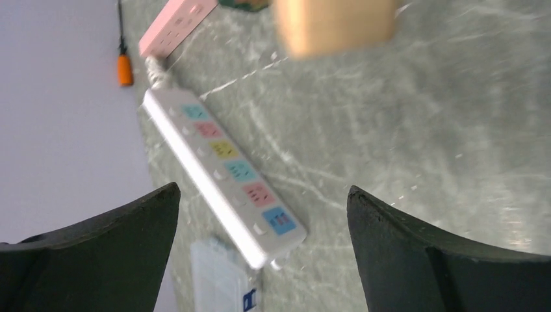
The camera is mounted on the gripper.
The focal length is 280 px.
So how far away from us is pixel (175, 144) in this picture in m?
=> 0.372 meters
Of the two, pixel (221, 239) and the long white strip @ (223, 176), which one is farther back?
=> pixel (221, 239)
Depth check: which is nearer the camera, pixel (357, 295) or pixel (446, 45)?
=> pixel (446, 45)
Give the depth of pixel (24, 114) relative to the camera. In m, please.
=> 0.509 meters
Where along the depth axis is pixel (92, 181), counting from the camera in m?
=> 0.578 meters
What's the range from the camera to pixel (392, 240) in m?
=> 0.092 meters
